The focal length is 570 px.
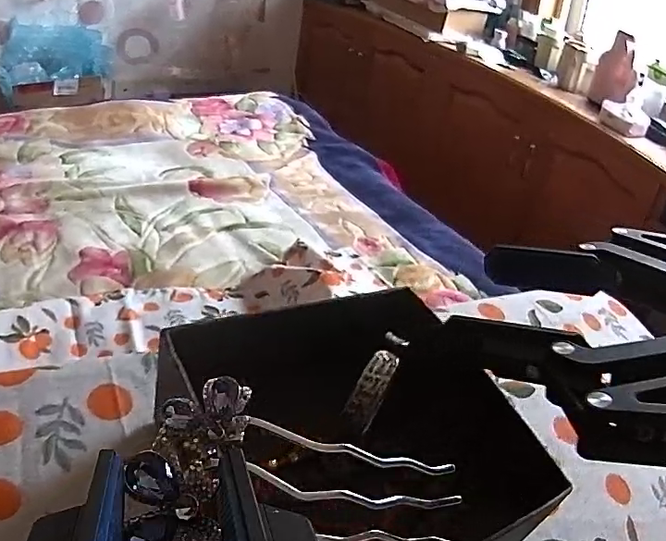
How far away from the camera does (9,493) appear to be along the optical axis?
0.19 metres

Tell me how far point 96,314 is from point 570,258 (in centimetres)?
57.9

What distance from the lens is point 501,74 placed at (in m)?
1.48

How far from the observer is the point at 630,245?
0.24m

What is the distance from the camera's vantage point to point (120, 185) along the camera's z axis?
0.98m

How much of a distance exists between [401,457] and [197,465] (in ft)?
0.47

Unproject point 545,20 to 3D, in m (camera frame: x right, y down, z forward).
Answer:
(0.767, -0.833, 1.714)

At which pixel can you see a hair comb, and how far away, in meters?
[188,510], 0.114 meters

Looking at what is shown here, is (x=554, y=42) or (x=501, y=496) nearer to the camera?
(x=501, y=496)

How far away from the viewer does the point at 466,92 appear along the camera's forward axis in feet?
5.23

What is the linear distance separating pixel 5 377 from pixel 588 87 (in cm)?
172.6

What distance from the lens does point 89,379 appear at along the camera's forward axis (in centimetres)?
24.8

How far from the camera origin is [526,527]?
196 millimetres

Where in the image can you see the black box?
(525,510)

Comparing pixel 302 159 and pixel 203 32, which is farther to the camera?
pixel 203 32

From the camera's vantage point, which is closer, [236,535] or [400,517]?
[236,535]

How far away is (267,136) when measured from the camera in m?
1.30

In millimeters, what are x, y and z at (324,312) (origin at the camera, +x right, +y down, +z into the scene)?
(-4, 18, 250)

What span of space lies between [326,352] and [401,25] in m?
1.74
